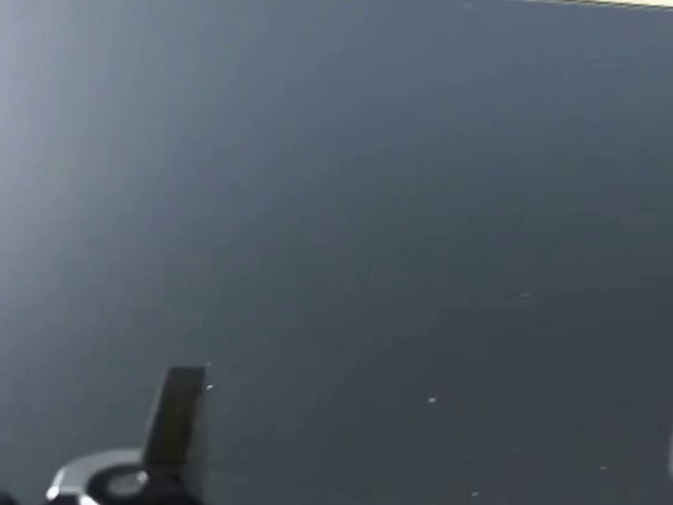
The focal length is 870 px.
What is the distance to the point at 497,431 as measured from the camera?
474 millimetres

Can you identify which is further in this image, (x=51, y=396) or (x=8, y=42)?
(x=51, y=396)

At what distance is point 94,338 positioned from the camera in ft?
1.51

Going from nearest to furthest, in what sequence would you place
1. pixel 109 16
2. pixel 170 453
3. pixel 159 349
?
1. pixel 170 453
2. pixel 109 16
3. pixel 159 349

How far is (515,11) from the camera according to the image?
436 millimetres

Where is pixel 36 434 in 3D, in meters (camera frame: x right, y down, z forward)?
(-0.167, 0.101, 0.469)

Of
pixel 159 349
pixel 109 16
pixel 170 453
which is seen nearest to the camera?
pixel 170 453

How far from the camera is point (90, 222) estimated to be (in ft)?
1.47

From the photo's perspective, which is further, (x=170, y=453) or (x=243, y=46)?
(x=243, y=46)

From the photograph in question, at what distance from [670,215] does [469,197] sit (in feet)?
0.33

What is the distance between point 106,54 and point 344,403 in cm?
21.9

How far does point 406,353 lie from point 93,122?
202 millimetres

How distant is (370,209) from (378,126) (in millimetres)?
42

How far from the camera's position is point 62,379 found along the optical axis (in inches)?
18.26

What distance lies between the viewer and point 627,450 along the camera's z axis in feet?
1.56

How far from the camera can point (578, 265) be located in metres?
0.46

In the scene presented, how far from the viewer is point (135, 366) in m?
0.46

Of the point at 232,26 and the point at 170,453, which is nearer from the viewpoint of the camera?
the point at 170,453

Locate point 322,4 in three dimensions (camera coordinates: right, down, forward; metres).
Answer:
(-0.008, -0.121, 0.433)

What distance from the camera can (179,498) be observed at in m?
0.11

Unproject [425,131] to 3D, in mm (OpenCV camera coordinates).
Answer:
(44, -60, 445)

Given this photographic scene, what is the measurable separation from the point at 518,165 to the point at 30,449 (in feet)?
1.00

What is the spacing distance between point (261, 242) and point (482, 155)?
0.12m
